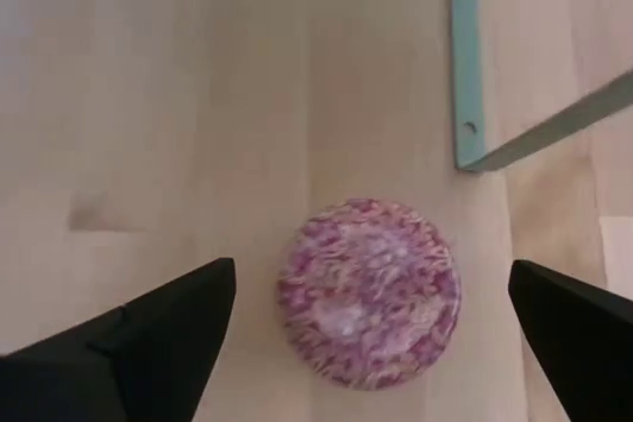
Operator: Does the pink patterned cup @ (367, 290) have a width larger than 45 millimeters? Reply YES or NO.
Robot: YES
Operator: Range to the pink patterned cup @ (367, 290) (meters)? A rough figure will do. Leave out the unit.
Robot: 0.12
